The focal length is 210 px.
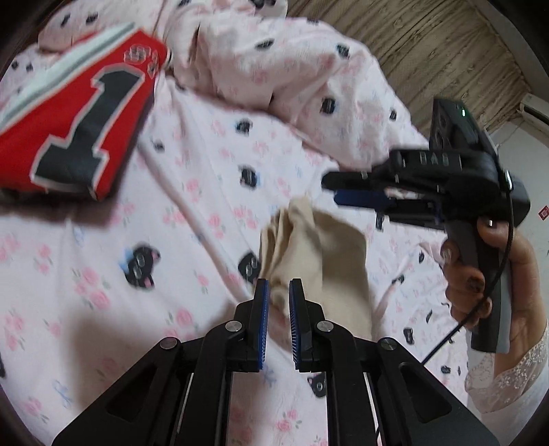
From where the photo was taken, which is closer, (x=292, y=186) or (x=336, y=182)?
(x=336, y=182)

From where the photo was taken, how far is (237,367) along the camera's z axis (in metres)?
0.065

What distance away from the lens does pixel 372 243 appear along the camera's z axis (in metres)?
0.328

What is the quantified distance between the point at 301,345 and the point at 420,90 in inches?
87.24

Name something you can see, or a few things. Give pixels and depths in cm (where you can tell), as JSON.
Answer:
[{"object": "pink bed sheet", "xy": [192, 220], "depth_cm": 16.9}, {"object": "cream cloth", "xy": [308, 254]}]

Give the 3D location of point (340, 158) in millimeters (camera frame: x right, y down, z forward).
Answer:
(115, -129, 341)

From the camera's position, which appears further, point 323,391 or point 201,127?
point 201,127

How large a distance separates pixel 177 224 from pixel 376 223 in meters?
0.324

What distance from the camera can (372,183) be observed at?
0.146m

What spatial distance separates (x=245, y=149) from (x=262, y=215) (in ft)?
0.389

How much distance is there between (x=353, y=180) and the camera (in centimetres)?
15.5

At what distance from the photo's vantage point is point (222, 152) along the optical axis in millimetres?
253

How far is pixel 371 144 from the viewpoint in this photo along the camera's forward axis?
31.5 cm

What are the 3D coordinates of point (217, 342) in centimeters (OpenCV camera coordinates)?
(-2.1, 4.0, 6.7)

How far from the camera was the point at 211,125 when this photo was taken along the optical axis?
27.1 cm

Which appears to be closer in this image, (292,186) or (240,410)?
(240,410)

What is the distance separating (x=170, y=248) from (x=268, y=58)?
0.295 meters

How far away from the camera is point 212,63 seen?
25.1cm
